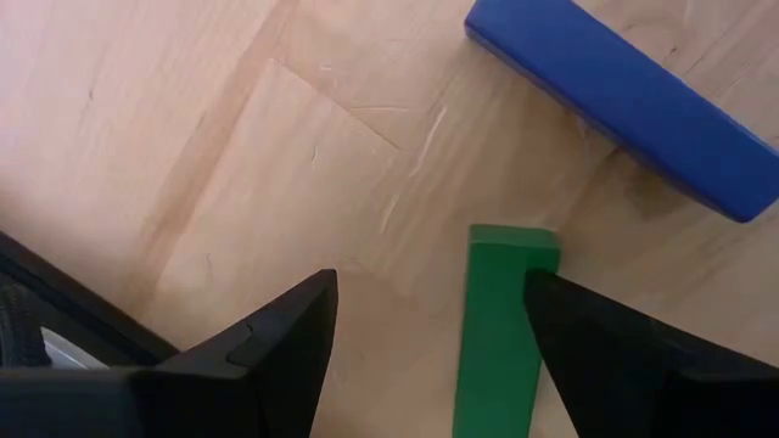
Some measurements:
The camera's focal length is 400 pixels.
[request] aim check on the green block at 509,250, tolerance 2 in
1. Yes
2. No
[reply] 1. Yes
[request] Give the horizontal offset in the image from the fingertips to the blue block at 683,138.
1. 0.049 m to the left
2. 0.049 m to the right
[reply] 2. 0.049 m to the right
